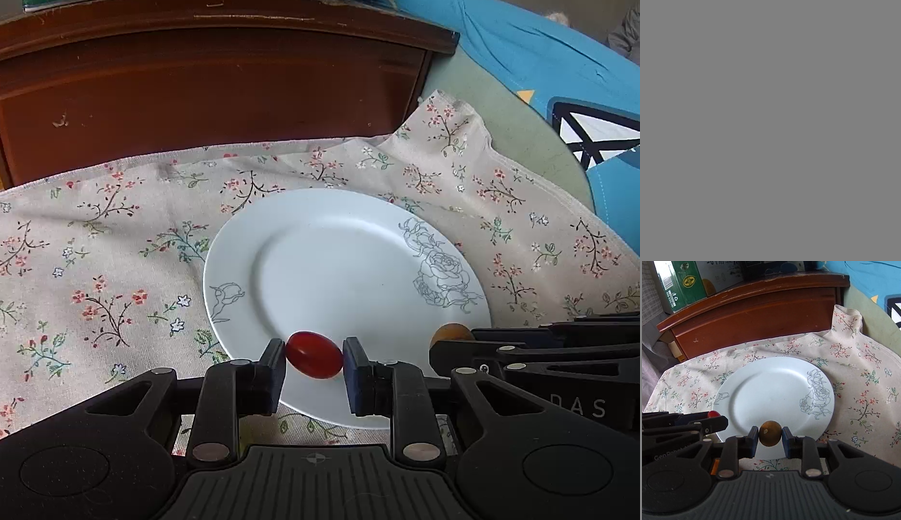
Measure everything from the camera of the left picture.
### What's the camera's distance to the white plate at pixel x=345, y=265, in millimeters?
265 mm

### Which is further into the scene, the red cherry tomato at pixel x=313, y=356 or the floral tablecloth at pixel x=75, y=274?
The floral tablecloth

### I want to know how far the white plate at pixel x=345, y=265 is from the red cherry tomato at pixel x=313, y=356. (Unit: millimeters)
130 mm

### By what amount is point x=109, y=112 deeper than point x=288, y=395, in millimeters?
68 mm

### Does point x=495, y=347 fall at a range of less than 80 mm from the camera? Write 1 for yes and 0 for no.
0

### What's the distance between point x=111, y=337 and the floral tablecloth at pixel x=75, y=274, in millimeters?
64 mm

### Pick the farther one: point x=111, y=337 or point x=503, y=176.
Point x=503, y=176

